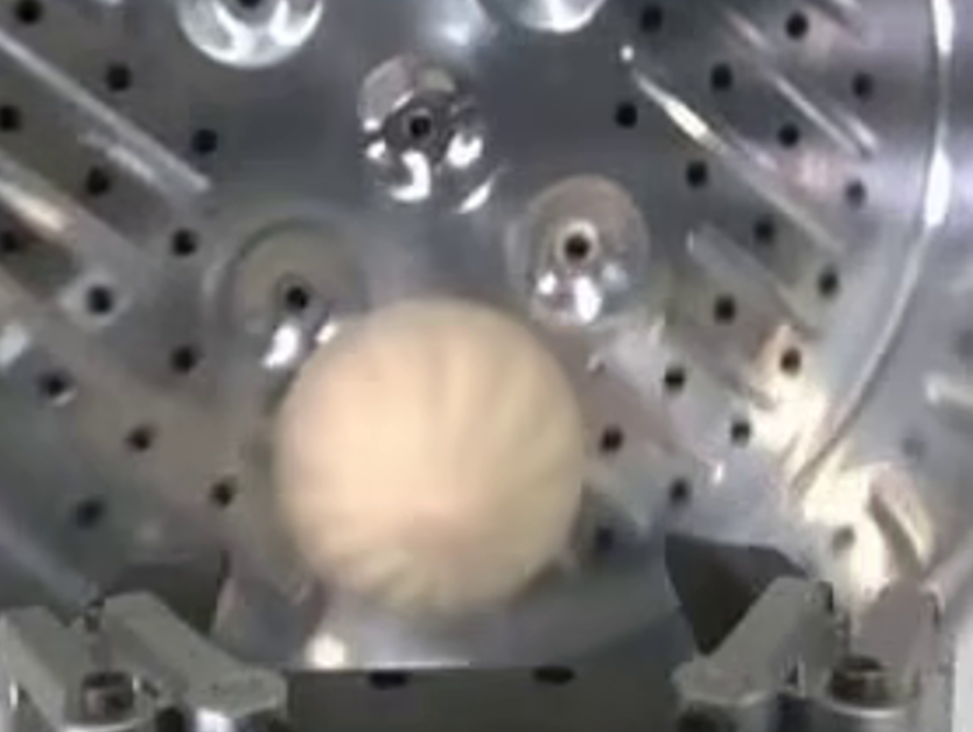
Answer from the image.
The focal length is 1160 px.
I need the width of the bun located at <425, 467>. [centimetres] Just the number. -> 7.3
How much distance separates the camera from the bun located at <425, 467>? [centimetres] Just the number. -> 25.3
